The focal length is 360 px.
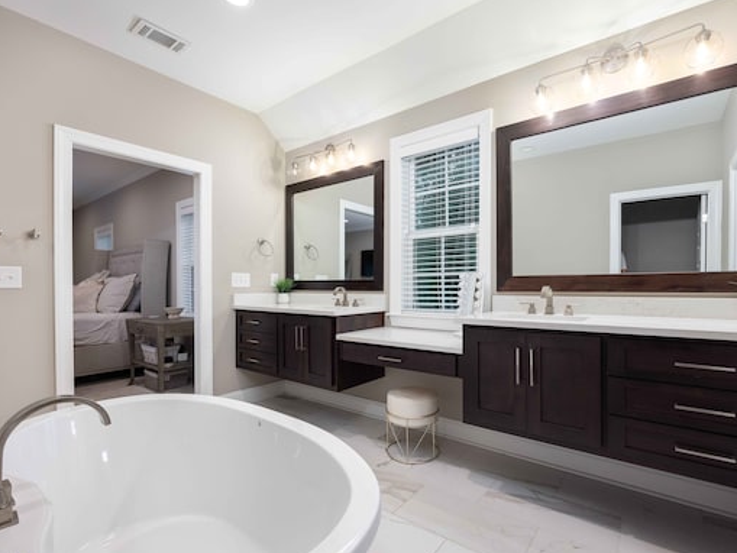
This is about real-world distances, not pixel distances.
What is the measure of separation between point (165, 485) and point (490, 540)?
1.50 metres

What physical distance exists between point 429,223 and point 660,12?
1.76 metres

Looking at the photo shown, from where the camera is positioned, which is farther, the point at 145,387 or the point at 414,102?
the point at 145,387

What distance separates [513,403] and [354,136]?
8.40 ft

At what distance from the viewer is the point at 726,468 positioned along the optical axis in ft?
4.01

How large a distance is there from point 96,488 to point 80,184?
236 inches

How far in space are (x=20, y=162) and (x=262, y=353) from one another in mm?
2011

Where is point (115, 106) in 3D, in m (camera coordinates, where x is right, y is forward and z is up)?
(-1.83, 2.83, 1.25)

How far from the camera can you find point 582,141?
6.73ft

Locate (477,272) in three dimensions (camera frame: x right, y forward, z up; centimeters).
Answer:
(78, 245, 2)

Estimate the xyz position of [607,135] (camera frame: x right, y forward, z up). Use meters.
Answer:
(1.40, 1.96, 0.82)

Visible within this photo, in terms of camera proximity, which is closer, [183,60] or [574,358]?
[574,358]

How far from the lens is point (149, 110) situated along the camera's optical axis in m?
3.01

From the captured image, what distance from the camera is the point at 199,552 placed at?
1.52 meters

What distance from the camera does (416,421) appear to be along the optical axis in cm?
218

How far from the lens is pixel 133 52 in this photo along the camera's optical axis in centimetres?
282

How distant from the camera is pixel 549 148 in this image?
2176 millimetres

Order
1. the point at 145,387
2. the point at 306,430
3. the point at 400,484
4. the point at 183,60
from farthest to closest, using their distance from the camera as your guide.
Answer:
the point at 145,387 > the point at 183,60 > the point at 400,484 > the point at 306,430

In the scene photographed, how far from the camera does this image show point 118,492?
66.4 inches

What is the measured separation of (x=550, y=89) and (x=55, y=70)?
3.22m

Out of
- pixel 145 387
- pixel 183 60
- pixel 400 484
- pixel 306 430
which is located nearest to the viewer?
pixel 306 430

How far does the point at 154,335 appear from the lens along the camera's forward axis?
153 inches
